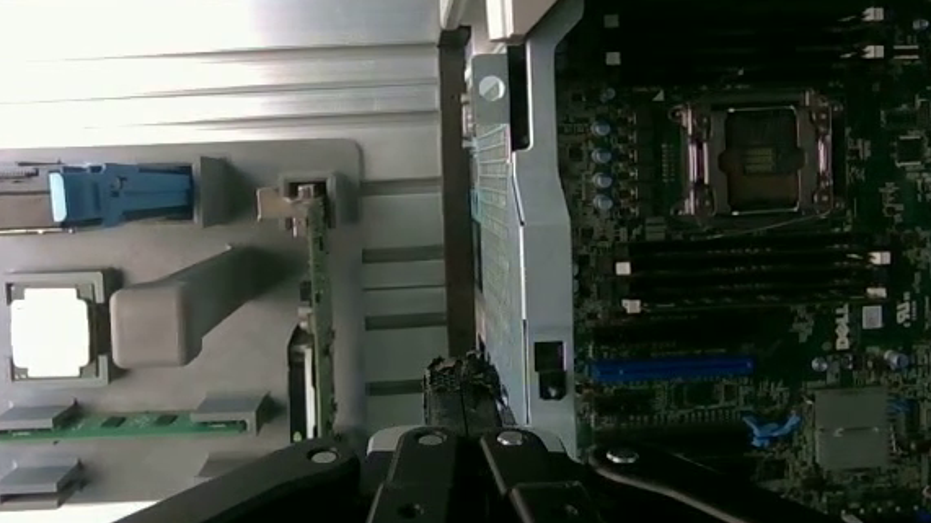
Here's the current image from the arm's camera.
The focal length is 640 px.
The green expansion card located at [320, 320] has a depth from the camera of 31 cm.
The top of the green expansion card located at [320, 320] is 8 cm above the tabletop.
